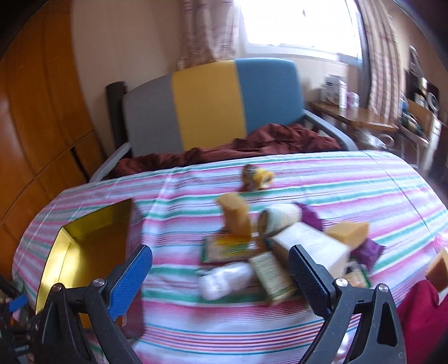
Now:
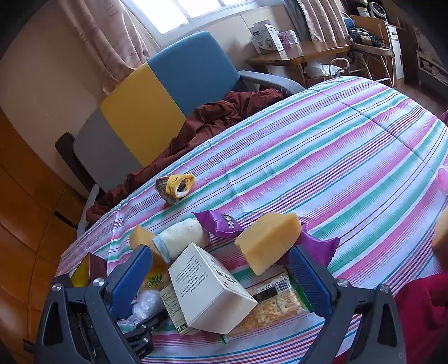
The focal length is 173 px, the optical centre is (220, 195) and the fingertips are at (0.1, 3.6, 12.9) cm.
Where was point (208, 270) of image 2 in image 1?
[330, 238]
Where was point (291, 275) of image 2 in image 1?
[357, 262]
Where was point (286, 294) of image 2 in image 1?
[357, 272]
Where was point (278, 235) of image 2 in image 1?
[357, 233]
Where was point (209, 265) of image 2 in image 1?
[328, 236]
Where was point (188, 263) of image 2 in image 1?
[303, 233]
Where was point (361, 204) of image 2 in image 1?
[390, 237]
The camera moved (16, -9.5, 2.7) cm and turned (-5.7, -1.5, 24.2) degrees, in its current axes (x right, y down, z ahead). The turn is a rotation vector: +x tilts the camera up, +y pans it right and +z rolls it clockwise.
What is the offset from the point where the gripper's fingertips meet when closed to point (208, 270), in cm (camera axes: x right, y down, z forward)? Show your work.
Same point in image 1: (330, 238)
Lens distortion: too large to triangulate
Depth ≈ 15.2 cm
Right of the camera ≈ -1.1 cm
Down from the camera ≈ 7.1 cm
From the fingertips = (right, down, depth) - fingertips = (-1.1, 7.1, 15.2) - (0.1, 3.6, 12.9) = (-1.2, 3.5, 2.3) cm
Between the fingers? no
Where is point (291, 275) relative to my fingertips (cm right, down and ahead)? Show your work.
Same point in image 1: (357, 262)
Lens distortion: too large to triangulate
Depth ≈ 15.7 cm
Right of the camera ≈ 7.5 cm
Down from the camera ≈ 8.4 cm
From the fingertips = (right, down, depth) - fingertips = (7.5, 8.4, 15.7) - (0.1, 3.6, 12.9) = (7.4, 4.8, 2.8) cm
Between the fingers? no
